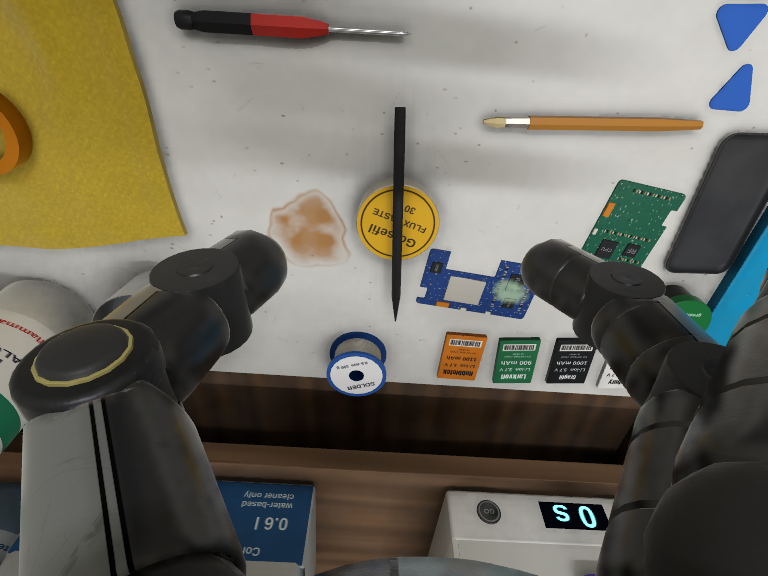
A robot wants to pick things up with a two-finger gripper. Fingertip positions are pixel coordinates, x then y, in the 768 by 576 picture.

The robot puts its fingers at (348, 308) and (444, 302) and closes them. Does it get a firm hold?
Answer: No

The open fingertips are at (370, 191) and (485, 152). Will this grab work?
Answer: No

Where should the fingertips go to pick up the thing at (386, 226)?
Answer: [[345, 235], [452, 200]]

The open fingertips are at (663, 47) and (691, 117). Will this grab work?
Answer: No

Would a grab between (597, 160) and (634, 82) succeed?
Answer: Yes

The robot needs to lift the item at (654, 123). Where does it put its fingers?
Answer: [[584, 147], [598, 96]]

